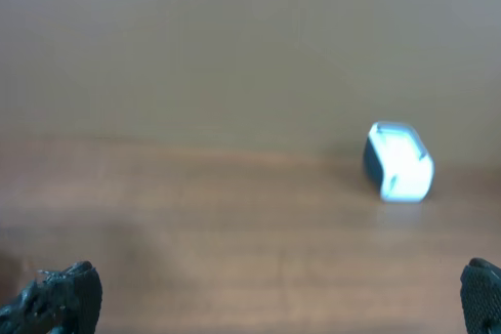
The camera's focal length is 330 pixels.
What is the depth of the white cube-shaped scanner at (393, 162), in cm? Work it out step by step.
Physical span ≈ 11.4 cm
Opposite edges: (364, 162), (432, 162)
Span in the image = 432 - 364 = 68 px
Depth = focal length · physical span / span in the image = 330 · 11.4 / 68 = 55.3 cm
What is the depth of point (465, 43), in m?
0.601
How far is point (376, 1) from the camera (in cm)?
54.9
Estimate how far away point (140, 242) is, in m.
0.384
